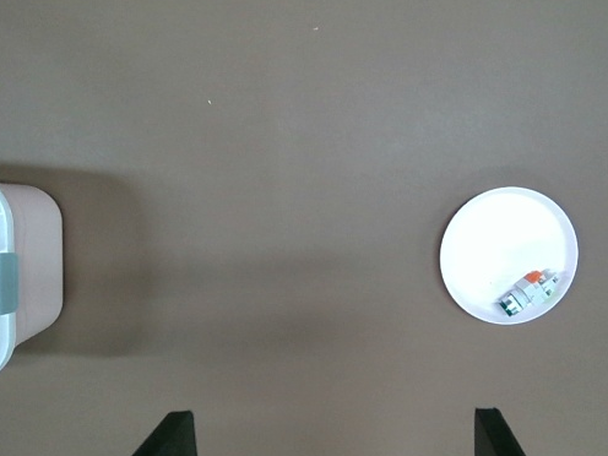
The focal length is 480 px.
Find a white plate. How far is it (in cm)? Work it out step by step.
Pixel: (509, 232)
Opposite edges: (459, 305), (558, 206)
Span in pixels = √((558 - 459)² + (305 - 206)²) = 140 px
Actual span ≈ 18.6 cm
Depth = focal length × actual span / span in pixels = 480 × 18.6 / 140 = 63.8 cm
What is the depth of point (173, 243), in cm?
63.8
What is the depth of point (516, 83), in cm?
61.8
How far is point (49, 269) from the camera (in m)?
0.595
